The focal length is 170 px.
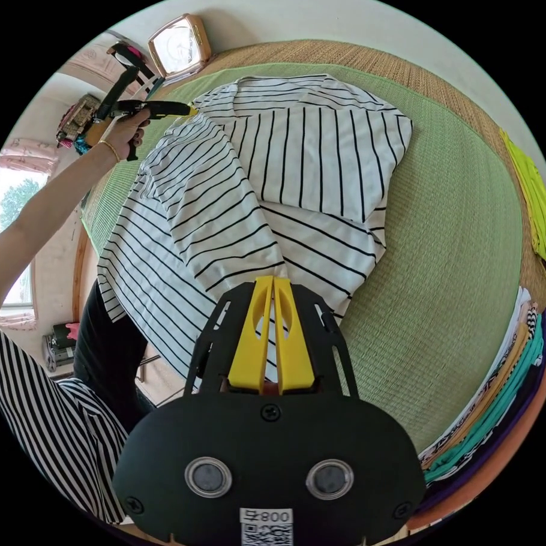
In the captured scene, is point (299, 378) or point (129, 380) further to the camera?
point (129, 380)

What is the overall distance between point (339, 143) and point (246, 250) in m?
0.206

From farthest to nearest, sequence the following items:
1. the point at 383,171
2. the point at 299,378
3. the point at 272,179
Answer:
1. the point at 272,179
2. the point at 383,171
3. the point at 299,378

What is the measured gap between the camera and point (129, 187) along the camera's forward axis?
343mm

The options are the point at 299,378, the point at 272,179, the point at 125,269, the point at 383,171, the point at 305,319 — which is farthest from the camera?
the point at 125,269

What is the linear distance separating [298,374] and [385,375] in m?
0.182

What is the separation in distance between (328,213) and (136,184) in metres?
0.472

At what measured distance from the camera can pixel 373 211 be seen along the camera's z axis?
0.536ft

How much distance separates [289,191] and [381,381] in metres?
0.269

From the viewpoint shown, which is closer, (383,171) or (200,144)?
(383,171)

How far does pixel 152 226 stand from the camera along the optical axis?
0.287 meters

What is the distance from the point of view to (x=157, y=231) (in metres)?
0.279

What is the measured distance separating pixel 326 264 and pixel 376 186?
0.370 ft

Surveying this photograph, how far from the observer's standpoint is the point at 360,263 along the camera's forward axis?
0.570ft

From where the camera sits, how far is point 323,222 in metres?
0.195

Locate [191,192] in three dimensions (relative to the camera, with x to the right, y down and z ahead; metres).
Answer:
(-0.138, -0.139, 0.252)

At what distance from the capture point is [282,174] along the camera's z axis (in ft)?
0.699

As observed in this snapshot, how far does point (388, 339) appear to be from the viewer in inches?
6.43

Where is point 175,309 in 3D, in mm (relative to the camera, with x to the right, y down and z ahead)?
(-160, 59, 244)

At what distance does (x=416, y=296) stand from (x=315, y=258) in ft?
0.444

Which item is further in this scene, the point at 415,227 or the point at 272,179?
the point at 272,179

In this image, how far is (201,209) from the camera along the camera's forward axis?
24.6 cm

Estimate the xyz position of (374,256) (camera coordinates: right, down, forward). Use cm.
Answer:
(11.3, -1.9, 16.7)
